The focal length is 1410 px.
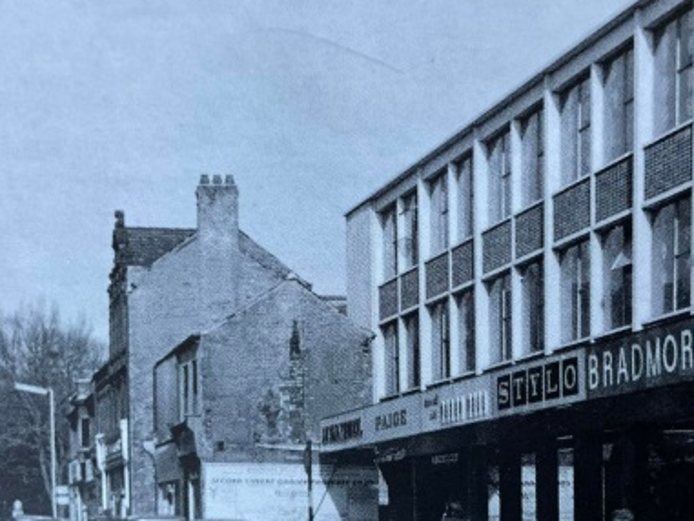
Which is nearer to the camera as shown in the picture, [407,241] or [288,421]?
[407,241]

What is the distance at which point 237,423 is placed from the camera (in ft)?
111

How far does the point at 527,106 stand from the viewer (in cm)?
2021

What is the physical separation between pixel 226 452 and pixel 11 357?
23873mm

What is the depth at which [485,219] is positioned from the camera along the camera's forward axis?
79.5 feet

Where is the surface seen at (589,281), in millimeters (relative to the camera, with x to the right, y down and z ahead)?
(3952, 342, 22958)

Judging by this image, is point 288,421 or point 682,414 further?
point 288,421

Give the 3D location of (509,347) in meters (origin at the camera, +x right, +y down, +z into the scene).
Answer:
(2.98, 1.59, 25.82)

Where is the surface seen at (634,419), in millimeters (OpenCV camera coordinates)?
(4184, 2316, 20394)

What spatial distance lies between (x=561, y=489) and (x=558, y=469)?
0.68 meters

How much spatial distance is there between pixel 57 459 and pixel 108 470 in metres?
11.7

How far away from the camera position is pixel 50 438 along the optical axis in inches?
540

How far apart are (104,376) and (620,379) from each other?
24.3ft

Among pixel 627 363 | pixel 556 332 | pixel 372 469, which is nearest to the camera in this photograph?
pixel 627 363

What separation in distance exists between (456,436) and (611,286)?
4.26 m

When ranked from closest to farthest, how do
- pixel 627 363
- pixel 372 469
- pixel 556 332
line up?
pixel 627 363
pixel 556 332
pixel 372 469

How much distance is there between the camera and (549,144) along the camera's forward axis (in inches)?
839

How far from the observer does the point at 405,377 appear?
3152cm

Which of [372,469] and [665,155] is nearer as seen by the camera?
[665,155]

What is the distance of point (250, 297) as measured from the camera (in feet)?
105

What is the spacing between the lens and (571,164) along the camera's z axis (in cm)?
2180

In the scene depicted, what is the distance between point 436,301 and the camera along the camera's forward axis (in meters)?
28.9

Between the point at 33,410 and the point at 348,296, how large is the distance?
21931mm
